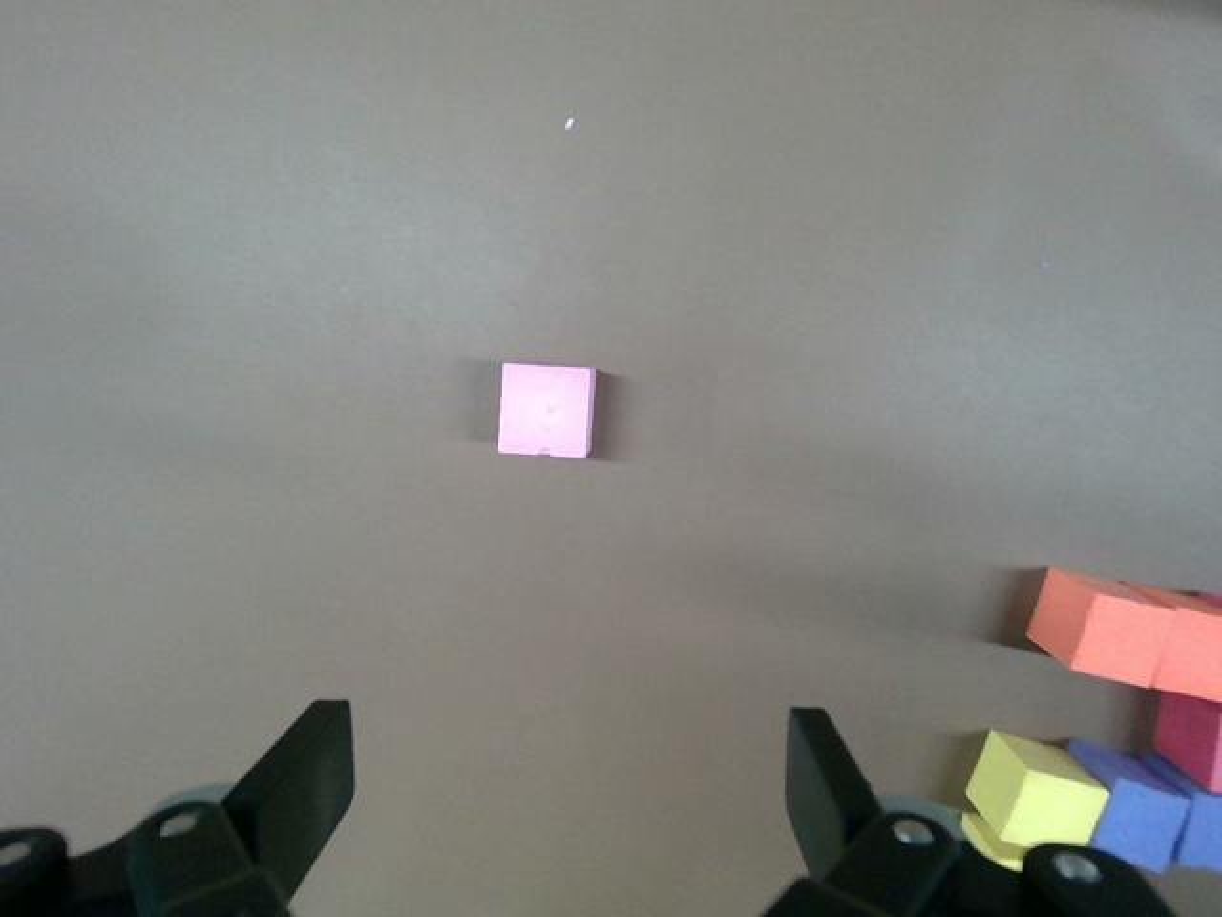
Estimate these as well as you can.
If the pink block at (545,400) and the orange block at (1110,631) swapped places, on which side of the pink block at (545,400) would the orange block at (1110,631) then be in the image, right or left?

Left.

If the camera image were flipped horizontally, on which side of the orange block at (1110,631) would the pink block at (545,400) appear, right or left?

Right.

